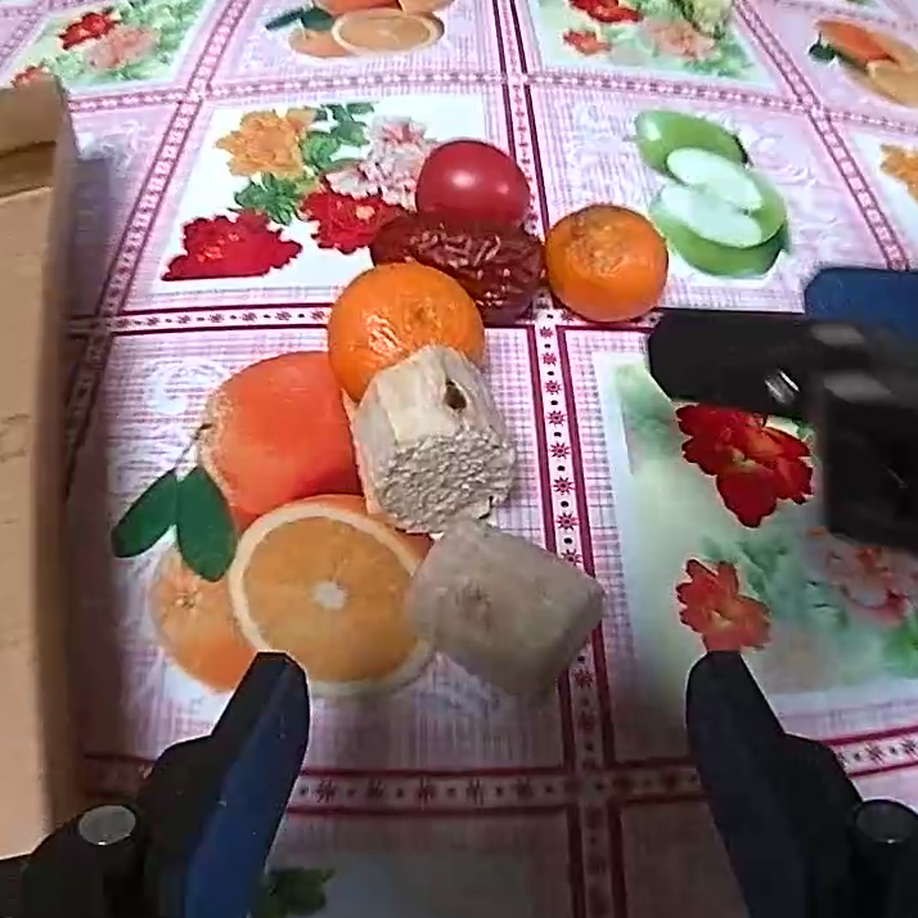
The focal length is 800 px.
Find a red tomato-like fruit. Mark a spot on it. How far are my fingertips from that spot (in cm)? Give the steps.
Where the fingertips would meet: at (495, 671), depth ≈ 13.1 cm
Red tomato-like fruit: at (467, 180), depth ≈ 20.6 cm
Forward = object depth - fingertip depth = 20.6 - 13.1 = 7.5 cm
Right of the fingertips ≈ -0.8 cm
Down from the fingertips ≈ -11.2 cm
Total distance = √(forward² + right² + down²) = √(7.5² + (-0.8)² + (-11.2)²) = 13.5 cm
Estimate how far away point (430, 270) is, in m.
0.178
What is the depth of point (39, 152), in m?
0.219
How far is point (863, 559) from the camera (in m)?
0.177
